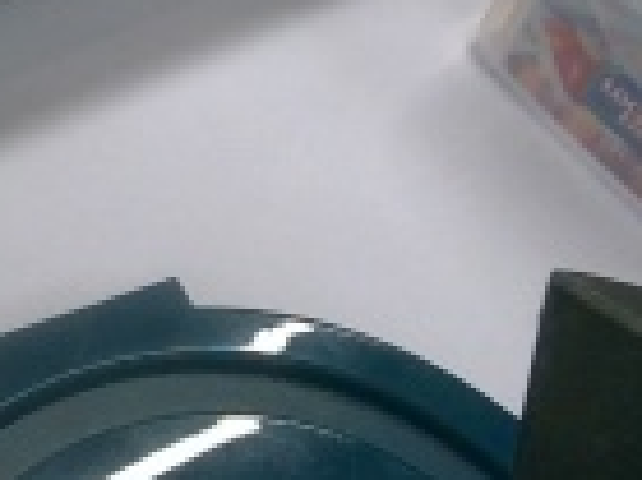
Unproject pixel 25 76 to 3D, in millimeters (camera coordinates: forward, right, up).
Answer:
(280, -84, 47)

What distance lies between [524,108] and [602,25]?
0.04 metres

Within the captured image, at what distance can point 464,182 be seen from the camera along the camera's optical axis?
0.994 feet

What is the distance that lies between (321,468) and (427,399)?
0.076 feet

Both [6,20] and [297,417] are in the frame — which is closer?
[297,417]

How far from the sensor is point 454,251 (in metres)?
0.29

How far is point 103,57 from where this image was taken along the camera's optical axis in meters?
0.29

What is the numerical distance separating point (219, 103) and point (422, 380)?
0.14 m

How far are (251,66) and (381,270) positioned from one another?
75mm

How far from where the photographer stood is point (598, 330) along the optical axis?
0.334ft

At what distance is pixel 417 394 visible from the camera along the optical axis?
173mm

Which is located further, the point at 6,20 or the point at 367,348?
the point at 6,20

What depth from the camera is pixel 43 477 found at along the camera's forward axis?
0.15 metres

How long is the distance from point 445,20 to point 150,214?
0.13 m

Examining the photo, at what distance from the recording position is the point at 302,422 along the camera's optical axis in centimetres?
16.4

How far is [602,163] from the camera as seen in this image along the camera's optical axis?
31.3cm

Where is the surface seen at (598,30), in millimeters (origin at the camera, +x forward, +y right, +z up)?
(291, 69, 54)

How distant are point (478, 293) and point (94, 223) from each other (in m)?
0.10

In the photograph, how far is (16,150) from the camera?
0.868 ft

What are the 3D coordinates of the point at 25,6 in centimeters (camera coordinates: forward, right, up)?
(29.5, -8.8, 7.0)

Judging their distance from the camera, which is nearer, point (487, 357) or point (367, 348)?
point (367, 348)
